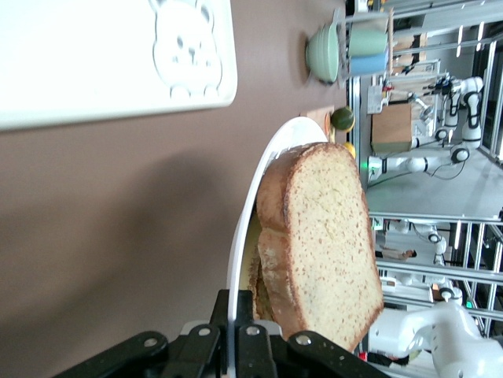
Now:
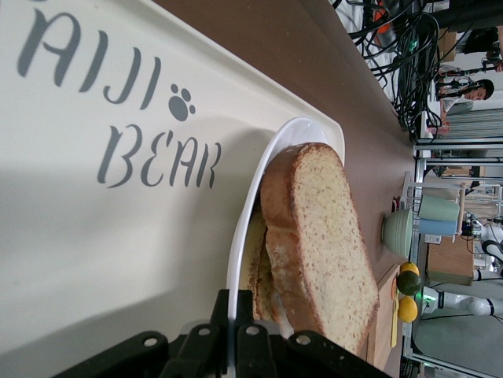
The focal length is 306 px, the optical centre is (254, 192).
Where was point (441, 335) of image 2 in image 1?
[385, 195]
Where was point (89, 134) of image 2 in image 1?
out of view
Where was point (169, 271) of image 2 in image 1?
out of view
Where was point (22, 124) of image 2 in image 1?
out of view
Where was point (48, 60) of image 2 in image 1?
out of view
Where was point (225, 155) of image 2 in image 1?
out of view
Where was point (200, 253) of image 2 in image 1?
out of view
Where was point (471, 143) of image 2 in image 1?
out of view
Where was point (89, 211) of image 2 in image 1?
out of view
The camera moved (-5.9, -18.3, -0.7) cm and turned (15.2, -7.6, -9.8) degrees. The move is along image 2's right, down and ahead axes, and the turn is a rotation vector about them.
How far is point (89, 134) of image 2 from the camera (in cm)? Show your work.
Match in image 1: out of view, so can't triangulate
Depth by eye ≈ 12.7 cm
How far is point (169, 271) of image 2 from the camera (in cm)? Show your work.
Match in image 1: out of view, so can't triangulate
Depth by eye ≈ 16.8 cm
